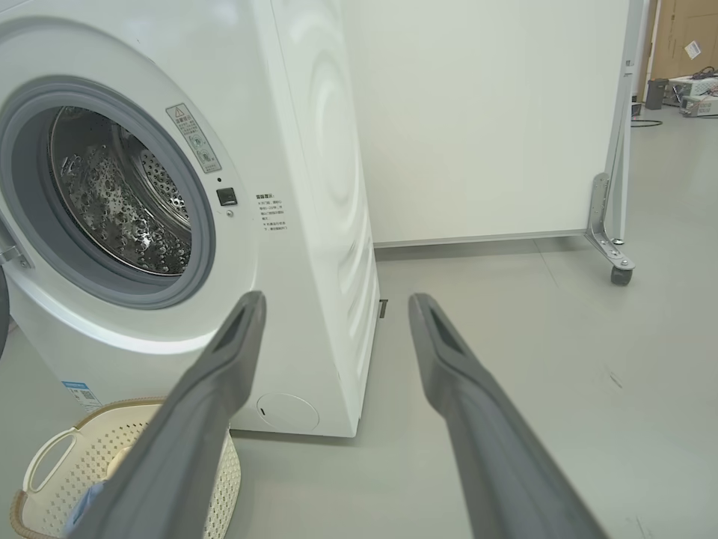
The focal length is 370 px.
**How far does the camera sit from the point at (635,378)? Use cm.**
About 68.5 centimeters from the camera.

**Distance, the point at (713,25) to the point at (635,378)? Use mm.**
It comes to 2679 millimeters.

